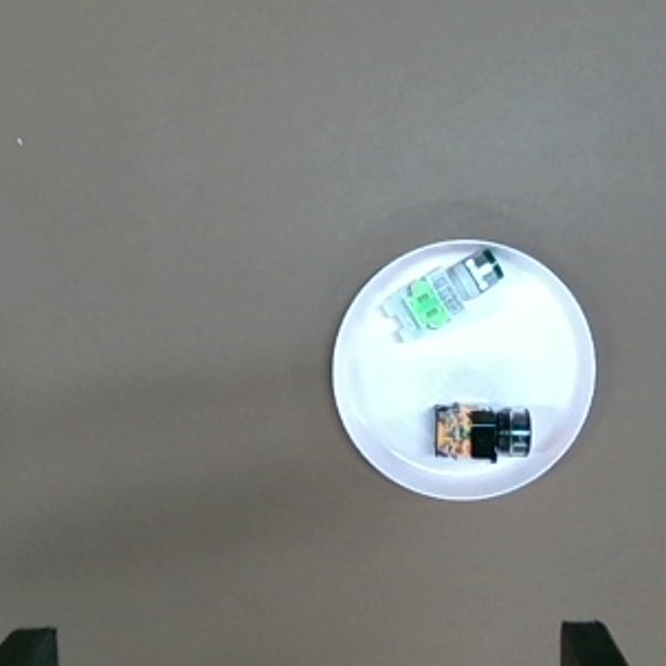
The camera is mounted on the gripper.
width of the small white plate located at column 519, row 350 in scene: 18.5 centimetres
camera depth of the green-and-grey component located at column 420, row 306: 58.0 centimetres
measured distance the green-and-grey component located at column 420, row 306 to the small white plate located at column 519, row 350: 8.6 centimetres
